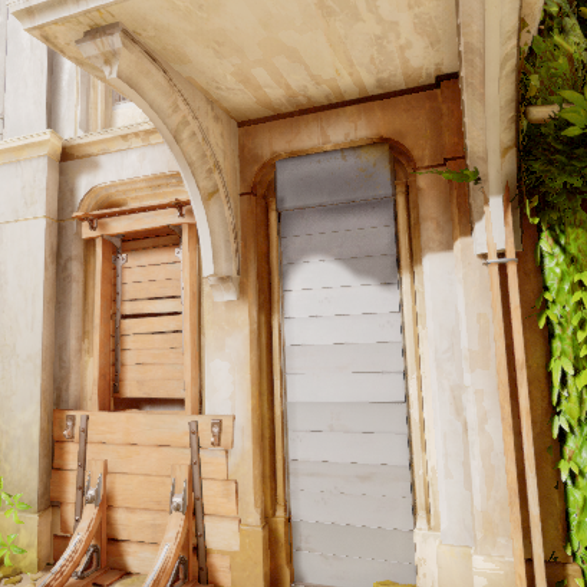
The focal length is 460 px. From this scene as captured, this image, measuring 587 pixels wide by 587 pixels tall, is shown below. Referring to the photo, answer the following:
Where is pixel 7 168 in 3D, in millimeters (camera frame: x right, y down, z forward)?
(-3405, -1508, 5627)

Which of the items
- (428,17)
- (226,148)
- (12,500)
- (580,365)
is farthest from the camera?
(12,500)

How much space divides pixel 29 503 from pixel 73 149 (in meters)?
3.95

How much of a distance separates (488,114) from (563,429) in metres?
2.48

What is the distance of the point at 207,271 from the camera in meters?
4.42

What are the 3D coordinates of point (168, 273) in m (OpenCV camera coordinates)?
(-1.39, -0.24, 5.23)

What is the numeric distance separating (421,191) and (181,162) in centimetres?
217

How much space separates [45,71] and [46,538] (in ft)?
17.7

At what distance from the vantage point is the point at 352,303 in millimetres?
4440

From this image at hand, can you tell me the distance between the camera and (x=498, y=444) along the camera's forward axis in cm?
362

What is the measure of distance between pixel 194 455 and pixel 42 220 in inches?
125

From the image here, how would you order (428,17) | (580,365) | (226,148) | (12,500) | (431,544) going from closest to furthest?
1. (428,17)
2. (580,365)
3. (431,544)
4. (226,148)
5. (12,500)

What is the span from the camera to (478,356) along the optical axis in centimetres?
371

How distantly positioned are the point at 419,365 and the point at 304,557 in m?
2.13

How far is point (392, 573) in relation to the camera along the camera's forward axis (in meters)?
4.15

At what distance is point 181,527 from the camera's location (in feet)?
14.8

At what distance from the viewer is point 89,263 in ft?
18.2

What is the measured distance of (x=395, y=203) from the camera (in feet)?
14.1

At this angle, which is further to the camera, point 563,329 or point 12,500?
point 12,500

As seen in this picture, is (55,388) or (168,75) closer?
(168,75)

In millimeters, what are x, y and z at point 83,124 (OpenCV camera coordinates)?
(-2517, -2057, 5608)

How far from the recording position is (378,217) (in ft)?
14.4

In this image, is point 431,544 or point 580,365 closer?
point 580,365
